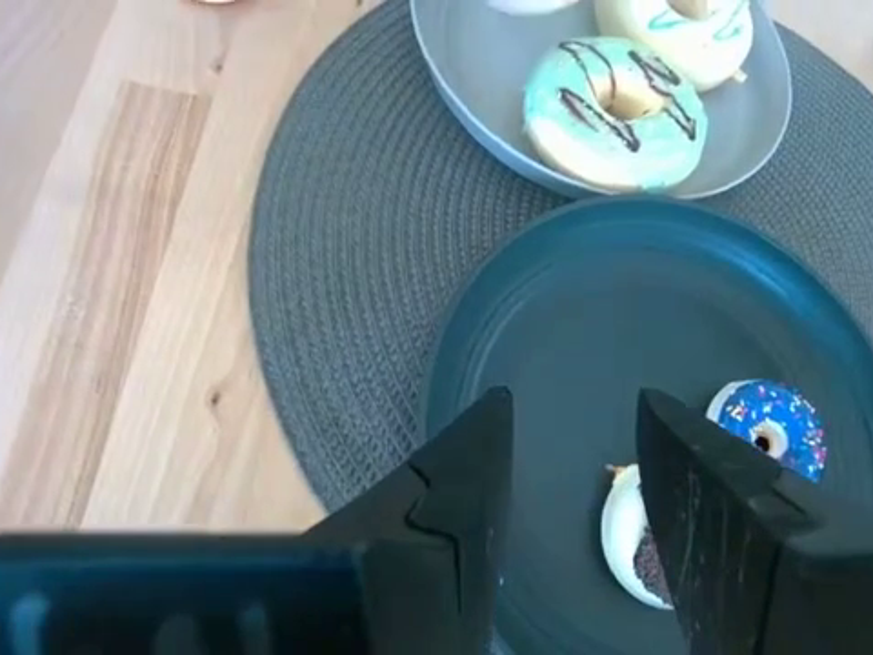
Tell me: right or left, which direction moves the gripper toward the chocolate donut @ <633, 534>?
right
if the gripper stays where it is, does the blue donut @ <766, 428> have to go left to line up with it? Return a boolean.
true
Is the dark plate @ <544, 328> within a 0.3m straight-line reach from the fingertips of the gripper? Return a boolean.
true
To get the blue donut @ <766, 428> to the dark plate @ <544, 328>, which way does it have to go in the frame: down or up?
up
